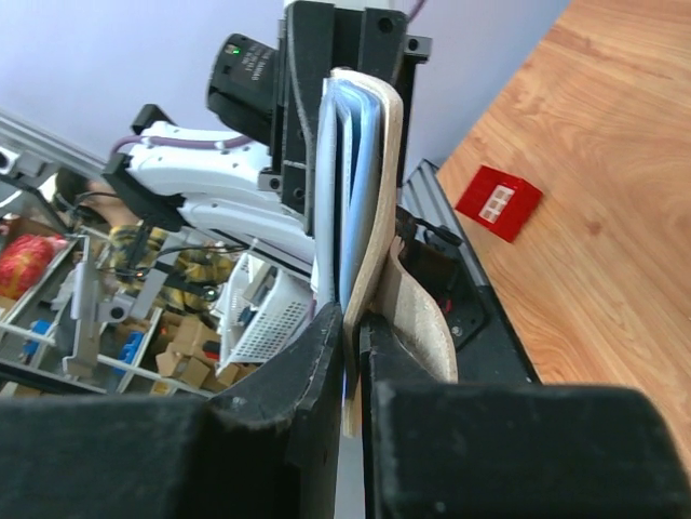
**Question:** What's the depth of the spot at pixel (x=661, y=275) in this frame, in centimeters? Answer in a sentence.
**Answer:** The depth of the spot at pixel (x=661, y=275) is 32.5 cm.

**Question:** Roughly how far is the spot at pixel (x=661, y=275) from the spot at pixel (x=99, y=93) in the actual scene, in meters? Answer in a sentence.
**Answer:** As the crow flies, the spot at pixel (x=661, y=275) to the spot at pixel (x=99, y=93) is 0.768 m.

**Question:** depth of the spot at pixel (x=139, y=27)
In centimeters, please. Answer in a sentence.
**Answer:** The spot at pixel (x=139, y=27) lies at roughly 66.6 cm from the camera.

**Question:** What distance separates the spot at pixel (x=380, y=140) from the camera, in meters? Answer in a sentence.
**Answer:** Looking through the camera, the spot at pixel (x=380, y=140) is about 0.116 m away.

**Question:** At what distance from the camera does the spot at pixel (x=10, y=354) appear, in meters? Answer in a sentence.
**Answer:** From the lens, the spot at pixel (x=10, y=354) is about 4.054 m away.

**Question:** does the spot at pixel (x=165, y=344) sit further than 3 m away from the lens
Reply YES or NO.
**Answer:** YES.

